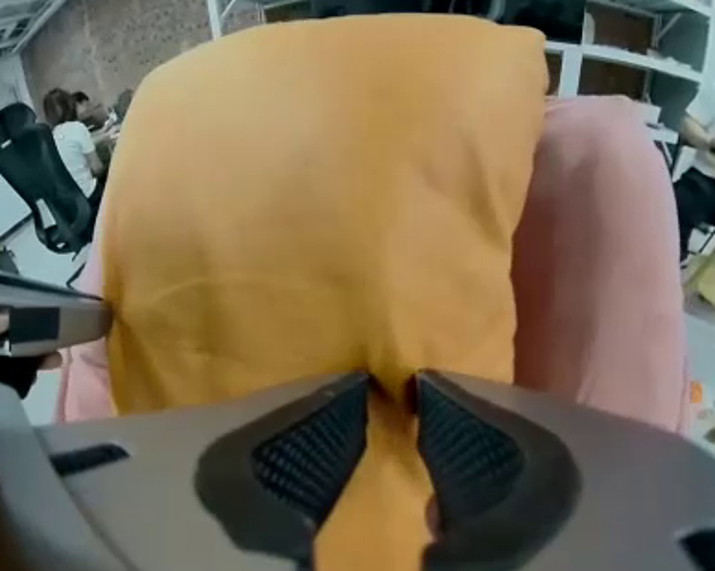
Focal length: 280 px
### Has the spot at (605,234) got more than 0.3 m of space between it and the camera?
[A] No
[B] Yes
A

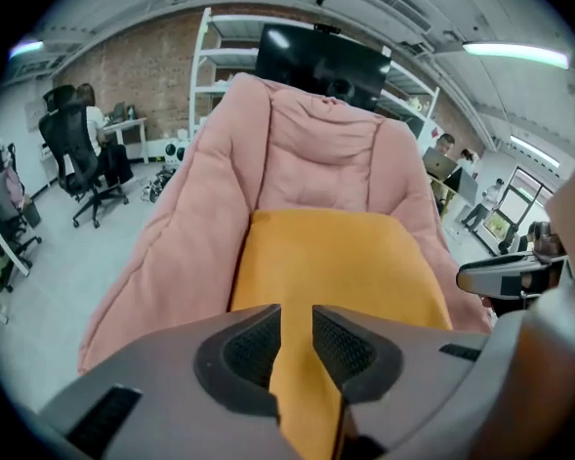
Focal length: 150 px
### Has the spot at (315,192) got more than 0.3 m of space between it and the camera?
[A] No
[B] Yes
B

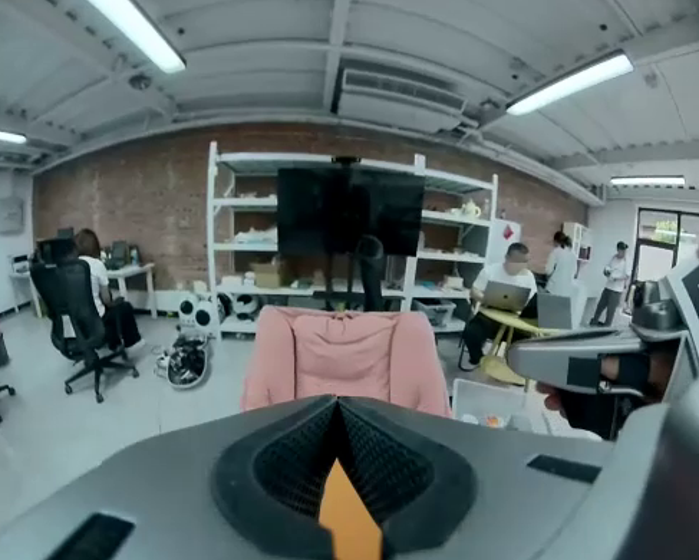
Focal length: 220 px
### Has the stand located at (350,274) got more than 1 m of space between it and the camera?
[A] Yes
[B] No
A

